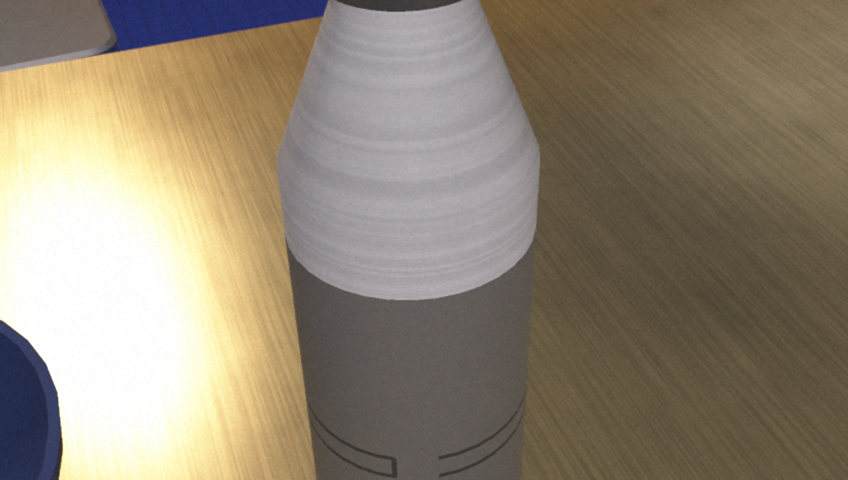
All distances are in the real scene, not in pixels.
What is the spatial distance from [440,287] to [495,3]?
13.93 inches

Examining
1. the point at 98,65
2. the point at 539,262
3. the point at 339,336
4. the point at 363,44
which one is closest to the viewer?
the point at 363,44

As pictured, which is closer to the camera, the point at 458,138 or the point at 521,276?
the point at 458,138

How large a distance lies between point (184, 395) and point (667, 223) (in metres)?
0.179

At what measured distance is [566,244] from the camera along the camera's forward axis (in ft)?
1.171

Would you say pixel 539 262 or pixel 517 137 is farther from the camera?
pixel 539 262

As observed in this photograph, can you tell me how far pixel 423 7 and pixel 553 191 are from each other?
0.737 feet

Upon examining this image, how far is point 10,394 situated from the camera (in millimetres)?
275

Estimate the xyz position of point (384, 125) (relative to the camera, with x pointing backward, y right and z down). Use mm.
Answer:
(-173, -7, -20)

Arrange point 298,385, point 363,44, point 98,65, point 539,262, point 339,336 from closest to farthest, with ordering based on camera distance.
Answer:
point 363,44, point 339,336, point 298,385, point 539,262, point 98,65

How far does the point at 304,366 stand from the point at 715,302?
164mm

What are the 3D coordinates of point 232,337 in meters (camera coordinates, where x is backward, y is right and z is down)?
(-0.322, -0.061, 0.031)

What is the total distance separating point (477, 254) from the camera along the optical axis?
0.186 metres

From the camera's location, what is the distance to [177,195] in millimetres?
385

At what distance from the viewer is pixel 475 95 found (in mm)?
176

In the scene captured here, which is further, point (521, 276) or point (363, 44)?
point (521, 276)

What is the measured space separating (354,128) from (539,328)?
0.534 feet

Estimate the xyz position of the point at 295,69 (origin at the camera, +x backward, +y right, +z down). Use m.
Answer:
(-0.463, -0.059, -0.078)

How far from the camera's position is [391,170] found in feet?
0.575

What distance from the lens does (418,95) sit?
172 mm

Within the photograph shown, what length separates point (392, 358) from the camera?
0.647 feet

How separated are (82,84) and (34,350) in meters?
0.220

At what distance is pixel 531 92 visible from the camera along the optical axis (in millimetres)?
442
